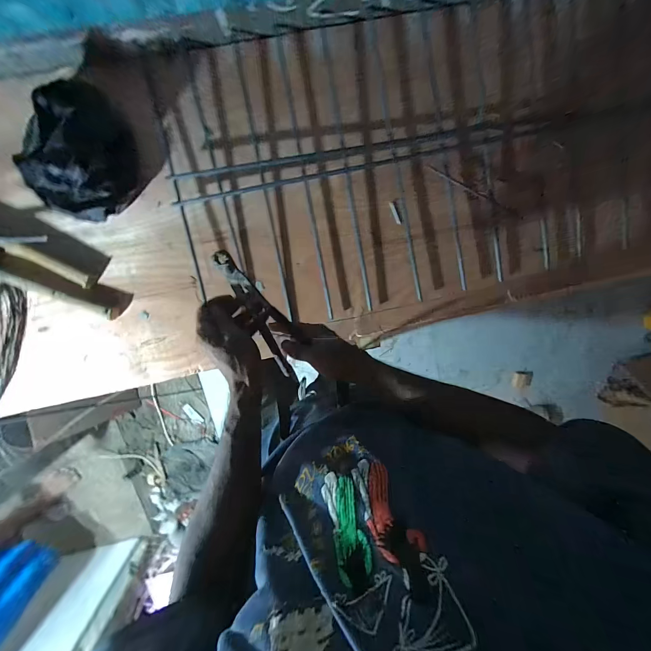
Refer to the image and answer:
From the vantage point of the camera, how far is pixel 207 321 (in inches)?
15.05

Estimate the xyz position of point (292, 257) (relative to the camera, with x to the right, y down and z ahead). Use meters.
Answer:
(-0.075, -0.155, 0.637)

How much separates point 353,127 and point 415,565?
28.05 inches

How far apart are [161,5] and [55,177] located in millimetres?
347

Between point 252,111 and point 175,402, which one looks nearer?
point 252,111

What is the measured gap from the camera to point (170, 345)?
64.7cm

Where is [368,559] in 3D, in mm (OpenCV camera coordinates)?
(30, 163, 197)

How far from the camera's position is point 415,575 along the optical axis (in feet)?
0.567

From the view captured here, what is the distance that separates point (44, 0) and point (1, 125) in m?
0.289

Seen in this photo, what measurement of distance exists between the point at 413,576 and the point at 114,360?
0.693 meters

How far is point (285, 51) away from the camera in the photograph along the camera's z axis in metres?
0.584

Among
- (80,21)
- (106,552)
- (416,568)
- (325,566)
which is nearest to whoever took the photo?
(416,568)

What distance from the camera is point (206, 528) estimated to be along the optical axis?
0.327 meters

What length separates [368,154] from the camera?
615 mm

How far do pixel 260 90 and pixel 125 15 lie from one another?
23.9cm

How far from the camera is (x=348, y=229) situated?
62.7 cm

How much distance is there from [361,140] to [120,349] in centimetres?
69.6

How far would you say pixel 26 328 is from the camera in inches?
24.08

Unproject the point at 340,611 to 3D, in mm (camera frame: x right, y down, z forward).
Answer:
(9, 175, 172)

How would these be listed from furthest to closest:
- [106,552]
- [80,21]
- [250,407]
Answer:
1. [106,552]
2. [80,21]
3. [250,407]

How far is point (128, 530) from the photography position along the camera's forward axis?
1.516 meters

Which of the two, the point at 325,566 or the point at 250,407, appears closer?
the point at 325,566
